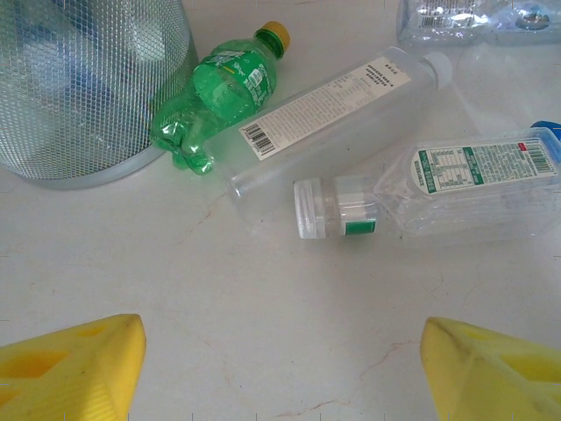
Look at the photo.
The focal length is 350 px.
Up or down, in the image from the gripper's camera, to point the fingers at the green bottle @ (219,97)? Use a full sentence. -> The gripper, to aim squarely at the green bottle @ (219,97), must move in the image up.
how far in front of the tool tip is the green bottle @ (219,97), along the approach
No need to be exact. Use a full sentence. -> The green bottle @ (219,97) lies ahead of the gripper tips, along the gripper axis, by 0.20 meters.
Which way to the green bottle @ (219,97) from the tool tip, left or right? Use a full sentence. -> From the hand's current position, the green bottle @ (219,97) is to the left.
